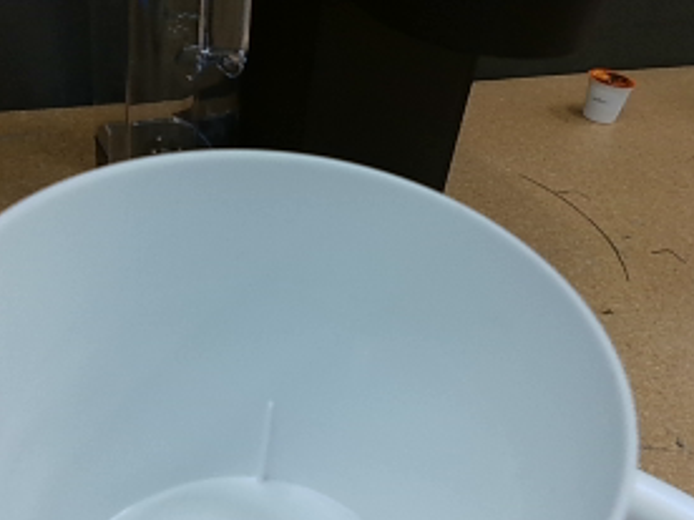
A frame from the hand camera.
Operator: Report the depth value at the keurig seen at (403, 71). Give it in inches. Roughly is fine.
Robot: 18 in or so.
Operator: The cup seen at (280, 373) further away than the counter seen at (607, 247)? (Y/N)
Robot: N.
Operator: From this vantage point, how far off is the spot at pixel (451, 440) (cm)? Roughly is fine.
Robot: Depth: 12 cm.
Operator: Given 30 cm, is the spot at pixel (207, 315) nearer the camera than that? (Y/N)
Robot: Y.
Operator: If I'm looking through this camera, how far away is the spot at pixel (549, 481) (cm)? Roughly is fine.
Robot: 9 cm from the camera.
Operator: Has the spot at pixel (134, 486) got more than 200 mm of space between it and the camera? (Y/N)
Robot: N.
